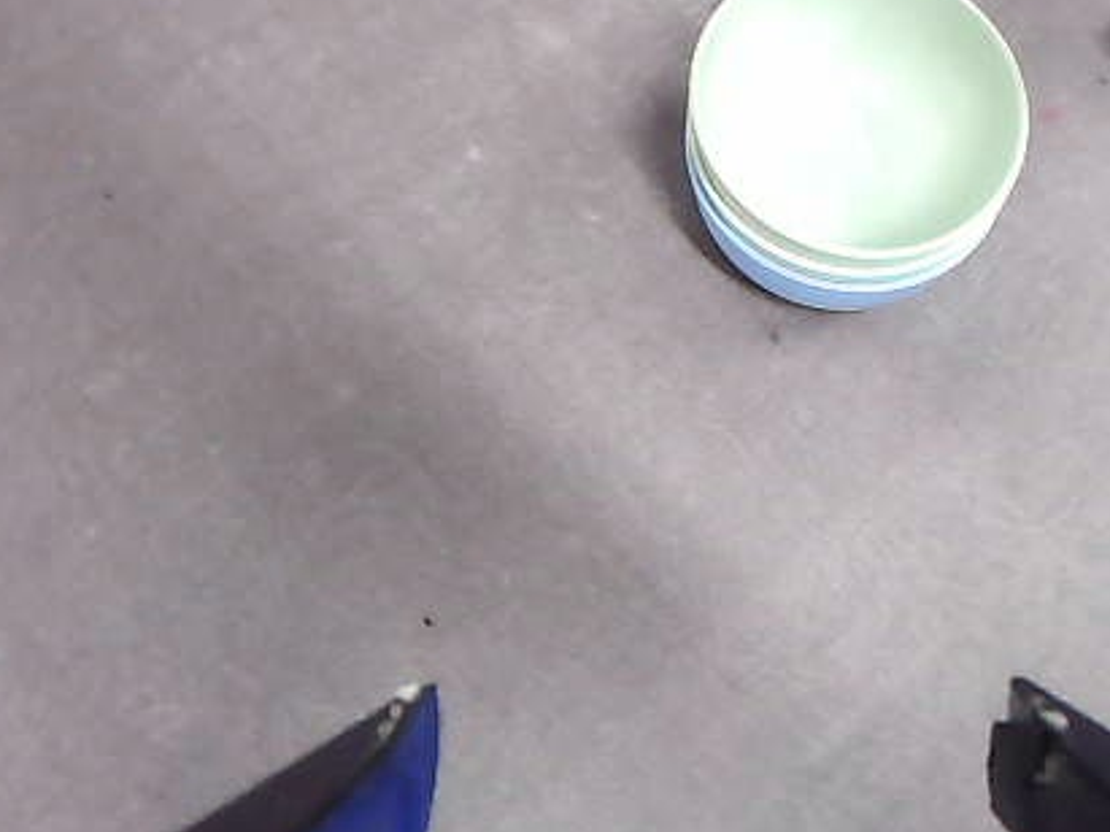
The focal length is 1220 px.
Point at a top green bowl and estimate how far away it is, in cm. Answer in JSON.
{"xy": [857, 112], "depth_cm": 58.8}
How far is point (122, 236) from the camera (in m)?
0.54
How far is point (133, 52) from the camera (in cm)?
56.9
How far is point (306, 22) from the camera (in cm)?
58.4
